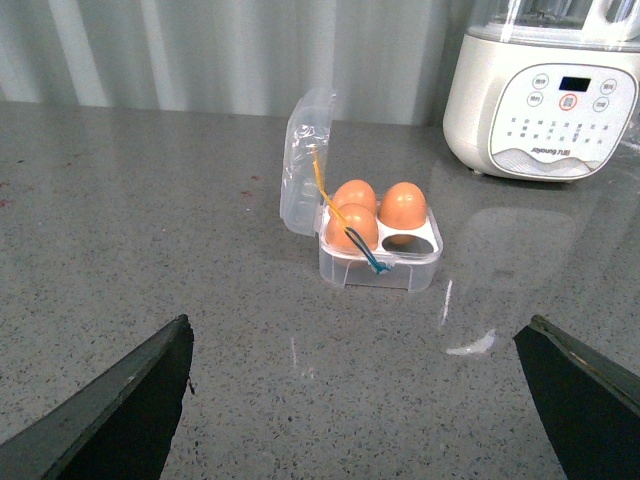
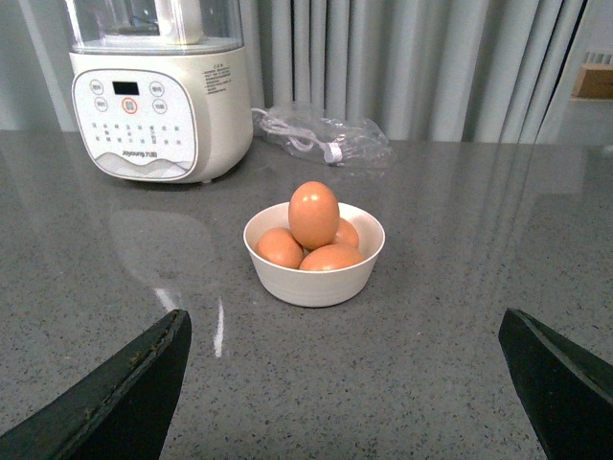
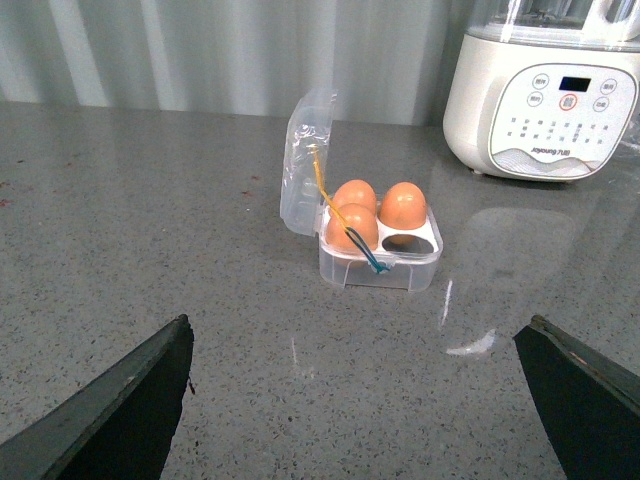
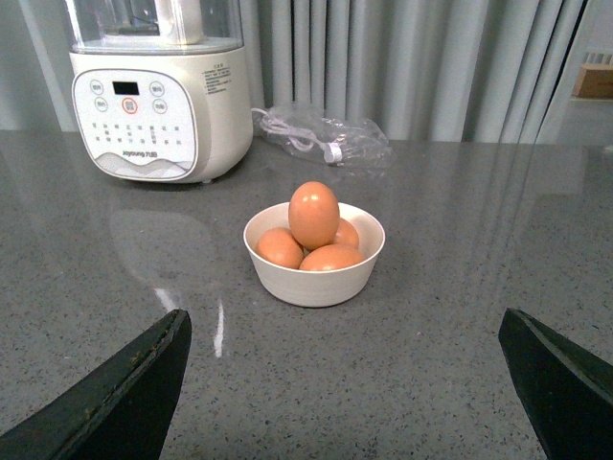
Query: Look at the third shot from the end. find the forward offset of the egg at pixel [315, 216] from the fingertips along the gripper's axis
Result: 19.6 centimeters
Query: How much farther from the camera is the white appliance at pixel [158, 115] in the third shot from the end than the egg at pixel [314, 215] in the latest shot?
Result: 13.4 centimeters
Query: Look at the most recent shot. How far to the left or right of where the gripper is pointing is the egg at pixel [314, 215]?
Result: 0.3 centimeters left
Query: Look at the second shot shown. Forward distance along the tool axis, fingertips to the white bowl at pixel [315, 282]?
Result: 15.1 centimeters
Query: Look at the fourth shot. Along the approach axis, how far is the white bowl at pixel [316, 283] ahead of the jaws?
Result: 15.1 centimeters
